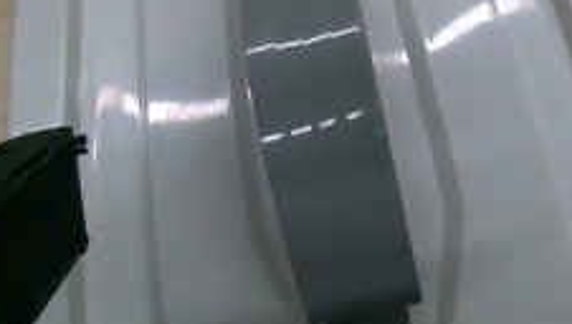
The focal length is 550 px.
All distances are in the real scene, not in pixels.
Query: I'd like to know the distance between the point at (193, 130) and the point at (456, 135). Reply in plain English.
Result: Straight-line distance, the point at (193, 130) to the point at (456, 135): 7.3 cm.
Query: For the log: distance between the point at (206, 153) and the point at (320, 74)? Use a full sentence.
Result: The distance of the point at (206, 153) from the point at (320, 74) is about 5.2 cm.
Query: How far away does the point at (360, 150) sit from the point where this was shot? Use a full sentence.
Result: Seen from the camera, the point at (360, 150) lies at a depth of 10.8 cm.
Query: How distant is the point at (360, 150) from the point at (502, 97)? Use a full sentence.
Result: The vector from the point at (502, 97) to the point at (360, 150) has a length of 6.7 cm.
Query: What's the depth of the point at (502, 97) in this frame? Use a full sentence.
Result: In camera coordinates, the point at (502, 97) has a depth of 15.3 cm.
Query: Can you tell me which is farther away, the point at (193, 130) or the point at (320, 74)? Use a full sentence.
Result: Between the point at (320, 74) and the point at (193, 130), the one that lies farther from the camera is the point at (193, 130).
